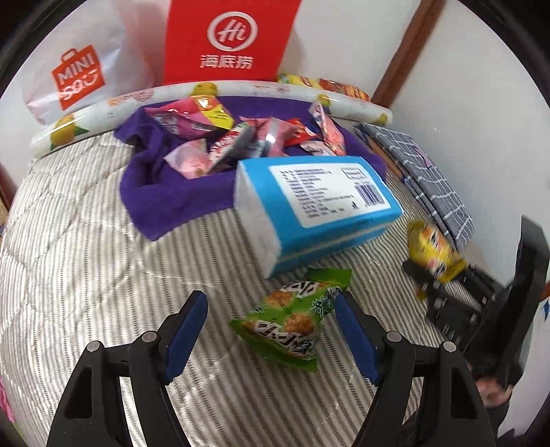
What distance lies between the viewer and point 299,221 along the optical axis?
145mm

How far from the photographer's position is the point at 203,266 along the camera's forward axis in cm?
17.2

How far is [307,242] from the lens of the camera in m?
0.15

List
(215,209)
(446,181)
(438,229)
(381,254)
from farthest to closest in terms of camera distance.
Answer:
(446,181) → (438,229) → (381,254) → (215,209)

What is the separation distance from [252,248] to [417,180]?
33.4 centimetres

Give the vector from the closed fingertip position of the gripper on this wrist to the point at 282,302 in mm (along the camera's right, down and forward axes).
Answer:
(7, 6, 2)

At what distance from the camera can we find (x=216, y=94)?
0.911ft

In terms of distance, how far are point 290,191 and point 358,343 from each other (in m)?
0.12

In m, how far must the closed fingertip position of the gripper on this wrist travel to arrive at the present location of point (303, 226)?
0.05

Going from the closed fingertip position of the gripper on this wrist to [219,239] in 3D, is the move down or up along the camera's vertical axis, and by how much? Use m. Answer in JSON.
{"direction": "up", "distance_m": 0.034}

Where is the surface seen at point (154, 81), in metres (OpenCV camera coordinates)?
(-0.222, -0.299, 0.270)

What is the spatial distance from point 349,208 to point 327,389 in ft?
0.50

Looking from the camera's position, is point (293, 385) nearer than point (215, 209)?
Yes

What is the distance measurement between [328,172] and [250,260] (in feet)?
0.36

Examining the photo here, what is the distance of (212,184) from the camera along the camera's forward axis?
178mm

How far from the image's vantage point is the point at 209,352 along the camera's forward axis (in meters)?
0.13

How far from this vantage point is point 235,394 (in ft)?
0.40

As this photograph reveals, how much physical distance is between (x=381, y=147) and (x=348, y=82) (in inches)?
13.62

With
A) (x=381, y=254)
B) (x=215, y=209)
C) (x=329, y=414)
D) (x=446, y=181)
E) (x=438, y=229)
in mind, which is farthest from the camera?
(x=446, y=181)

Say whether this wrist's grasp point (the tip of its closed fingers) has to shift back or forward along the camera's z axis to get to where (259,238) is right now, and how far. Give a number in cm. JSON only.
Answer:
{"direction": "forward", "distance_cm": 3.5}

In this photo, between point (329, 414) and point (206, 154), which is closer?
point (329, 414)

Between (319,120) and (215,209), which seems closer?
(215,209)

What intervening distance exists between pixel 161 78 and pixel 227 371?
47.1 cm

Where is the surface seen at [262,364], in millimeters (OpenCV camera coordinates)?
(-6, 94, 140)

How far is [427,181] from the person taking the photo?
33.3 centimetres

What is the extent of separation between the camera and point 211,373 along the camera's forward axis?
0.13 metres

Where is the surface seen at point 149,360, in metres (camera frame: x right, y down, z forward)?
(-0.043, 0.043, 0.056)
